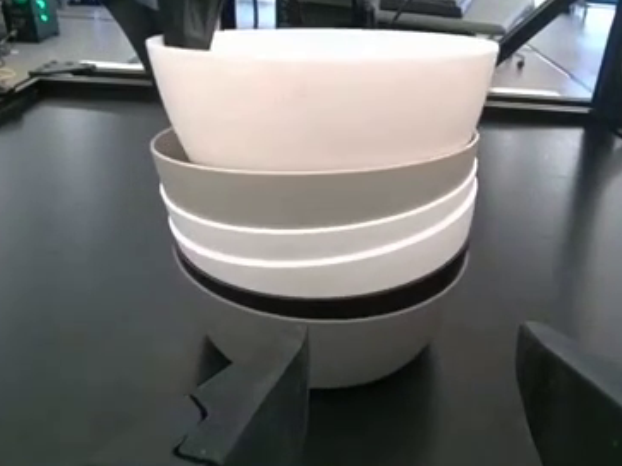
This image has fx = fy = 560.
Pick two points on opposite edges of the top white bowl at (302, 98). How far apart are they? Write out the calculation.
Real size ≈ 12.7 cm
Edge pixels: (163, 100), (484, 100)
Apparent size = 484 - 163 = 321 px
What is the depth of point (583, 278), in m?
0.41
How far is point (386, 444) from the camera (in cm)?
26.5
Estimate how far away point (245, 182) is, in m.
0.21
